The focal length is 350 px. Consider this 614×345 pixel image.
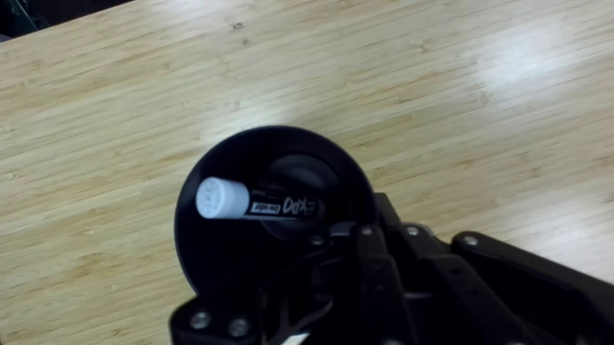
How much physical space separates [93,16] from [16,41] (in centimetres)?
6.9

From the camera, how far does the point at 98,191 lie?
30.6cm

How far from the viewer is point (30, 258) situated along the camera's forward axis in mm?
312

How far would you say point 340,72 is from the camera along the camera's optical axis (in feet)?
0.97

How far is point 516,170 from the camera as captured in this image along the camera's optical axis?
1.000 feet

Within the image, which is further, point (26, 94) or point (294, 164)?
point (26, 94)

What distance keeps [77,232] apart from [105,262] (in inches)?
1.42

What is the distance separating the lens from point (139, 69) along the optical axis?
0.29m

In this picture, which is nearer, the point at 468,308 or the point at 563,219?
the point at 468,308

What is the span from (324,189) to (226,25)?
0.16m

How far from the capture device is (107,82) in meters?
0.30

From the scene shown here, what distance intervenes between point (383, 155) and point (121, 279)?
25.5 cm

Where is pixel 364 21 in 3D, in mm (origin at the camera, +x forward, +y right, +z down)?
(291, 47, -126)

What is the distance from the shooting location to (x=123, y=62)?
0.29m

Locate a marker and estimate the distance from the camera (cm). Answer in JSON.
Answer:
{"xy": [223, 198], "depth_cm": 15.5}

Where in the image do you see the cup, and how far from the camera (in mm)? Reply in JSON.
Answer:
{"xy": [206, 245], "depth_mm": 185}

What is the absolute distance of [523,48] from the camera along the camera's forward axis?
294mm

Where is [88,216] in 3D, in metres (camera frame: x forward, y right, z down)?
(0.308, -0.191, 0.037)
